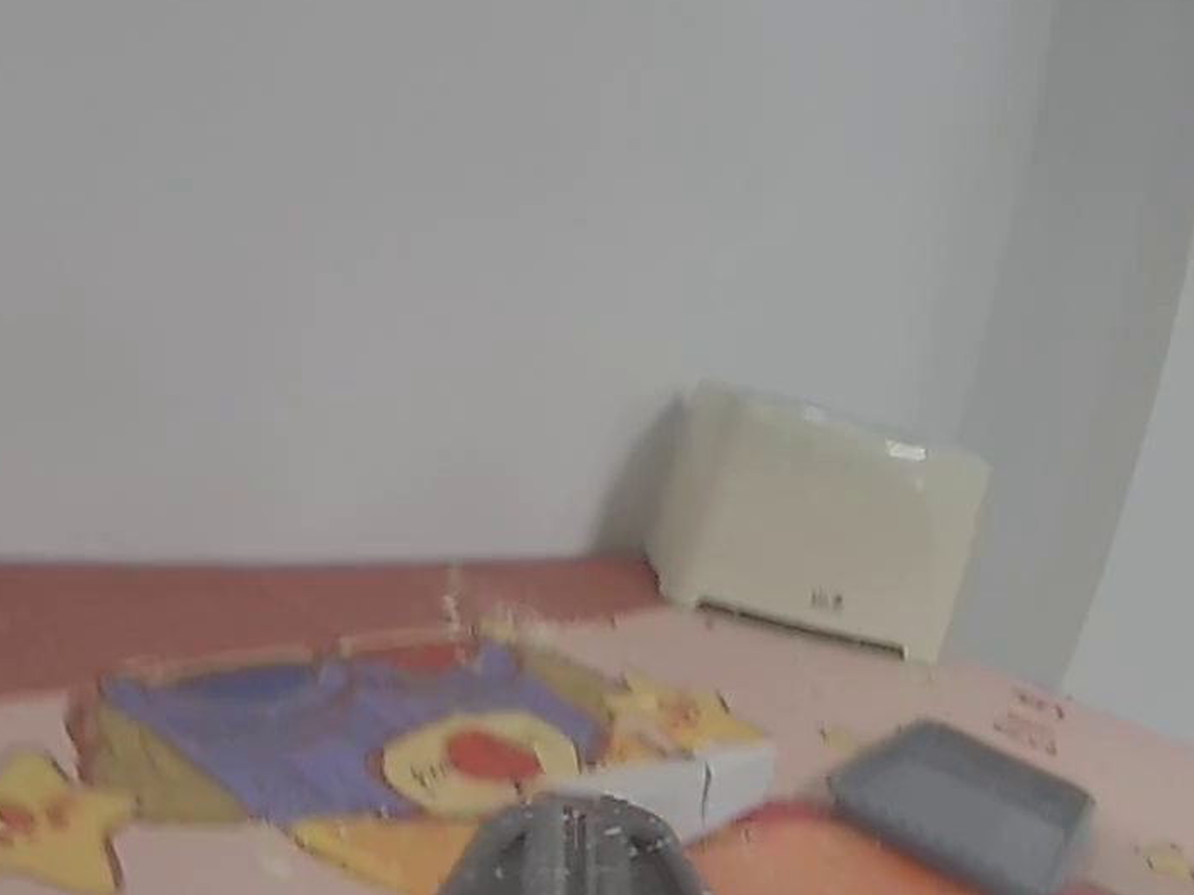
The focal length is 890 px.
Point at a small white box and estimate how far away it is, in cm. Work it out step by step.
Location: (801, 517)
Endpoints: (790, 626), (842, 419)
Size in pixels = sqrt((842 - 790)^2 + (626 - 419)^2) = 213 px
Real size ≈ 15.6 cm
Depth = focal length * real size / size in pixels = 890 * 15.6 / 213 = 65.2 cm
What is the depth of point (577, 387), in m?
0.61
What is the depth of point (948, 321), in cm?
111.7
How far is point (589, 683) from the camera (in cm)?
45.1
